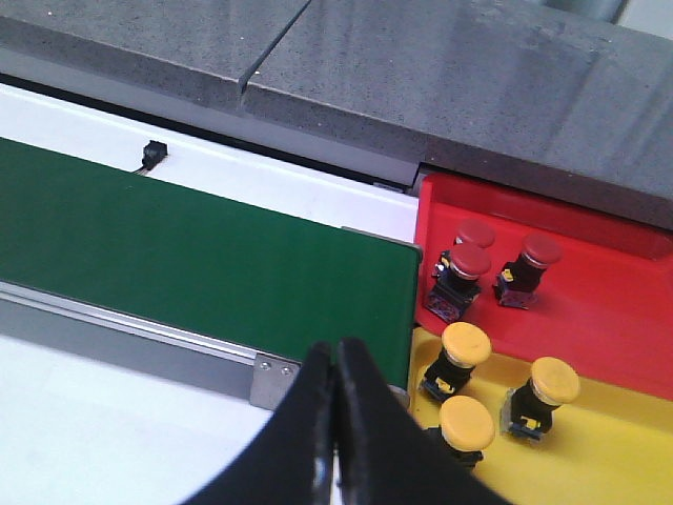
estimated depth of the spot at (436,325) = 0.46 meters.
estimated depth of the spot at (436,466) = 0.07 meters.
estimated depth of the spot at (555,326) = 0.53 meters.
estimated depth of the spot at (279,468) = 0.07 meters.
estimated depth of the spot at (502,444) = 0.42 meters.
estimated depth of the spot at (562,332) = 0.52 meters.
